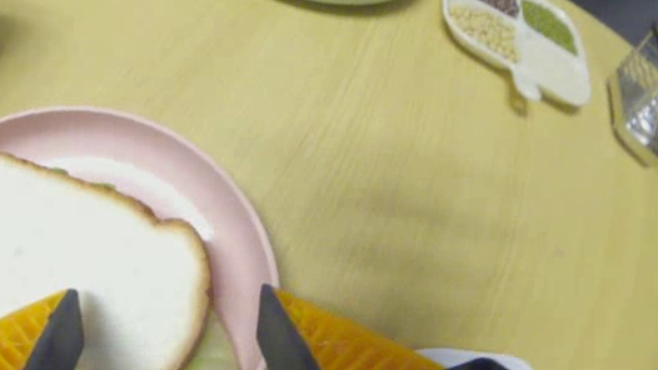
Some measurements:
Distance of the point at x=282, y=121 from the lens, in centimetres? Leave out the unit.
24.5
Distance from the pink plate at x=224, y=208 to the point at x=282, y=121, in centimetres? Leave out the unit.
8.3
Kindly provide the distance between the point at x=524, y=154 and the point at x=453, y=111. In centimetres, please. Leave out the unit.
7.0
What's the distance to the pink plate at x=224, y=208 from the camera position, in centimetres? Leave out the unit.
18.8
How far from the camera would you say the point at x=400, y=180 is, in centimetres? Leave out the unit.
25.0
Estimate the distance that separates the point at x=382, y=253 and the point at x=272, y=329. In centimetres, please. Leave out the unit.
10.5
